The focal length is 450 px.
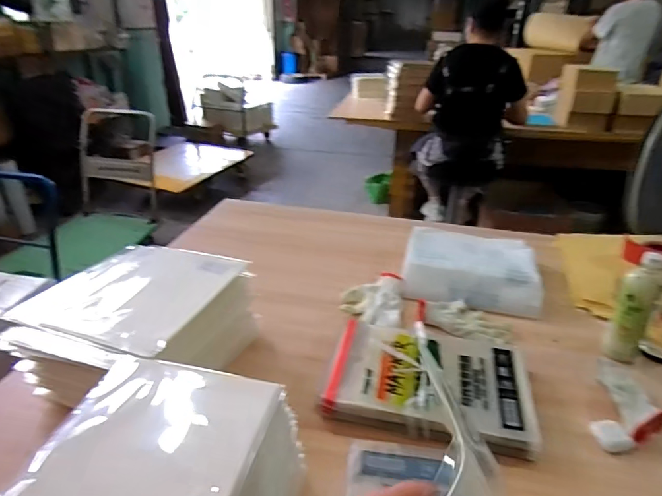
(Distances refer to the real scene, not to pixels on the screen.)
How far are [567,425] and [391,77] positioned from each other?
227.7 centimetres

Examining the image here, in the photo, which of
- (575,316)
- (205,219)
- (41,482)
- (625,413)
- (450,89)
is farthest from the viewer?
(450,89)

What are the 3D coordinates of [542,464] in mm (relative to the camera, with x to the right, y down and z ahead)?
(307, 314, 658)

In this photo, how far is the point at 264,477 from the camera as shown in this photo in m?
0.495

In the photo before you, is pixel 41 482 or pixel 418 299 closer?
pixel 41 482

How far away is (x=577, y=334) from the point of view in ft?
3.081

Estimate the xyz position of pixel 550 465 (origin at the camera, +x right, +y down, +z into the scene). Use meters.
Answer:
(0.317, 0.315, 0.655)

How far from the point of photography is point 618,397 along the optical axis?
73.7 centimetres

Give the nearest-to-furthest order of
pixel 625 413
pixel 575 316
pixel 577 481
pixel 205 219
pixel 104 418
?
pixel 104 418 → pixel 577 481 → pixel 625 413 → pixel 575 316 → pixel 205 219

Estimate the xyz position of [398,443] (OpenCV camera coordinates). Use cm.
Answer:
(10.1, 29.2, 67.2)

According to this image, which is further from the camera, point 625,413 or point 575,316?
point 575,316

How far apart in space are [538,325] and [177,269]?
2.411 ft

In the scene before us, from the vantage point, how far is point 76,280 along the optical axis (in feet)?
2.552

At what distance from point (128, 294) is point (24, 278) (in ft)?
3.669

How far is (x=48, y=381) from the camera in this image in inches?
27.45

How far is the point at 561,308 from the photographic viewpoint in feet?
3.340

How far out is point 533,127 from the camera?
2.260 m

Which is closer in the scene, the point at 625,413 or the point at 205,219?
the point at 625,413

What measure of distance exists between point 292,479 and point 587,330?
70.9cm

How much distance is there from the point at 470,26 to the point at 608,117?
0.961 metres

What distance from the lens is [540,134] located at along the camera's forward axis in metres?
2.234

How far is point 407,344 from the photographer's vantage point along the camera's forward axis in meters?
0.842

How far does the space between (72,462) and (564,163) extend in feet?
8.079
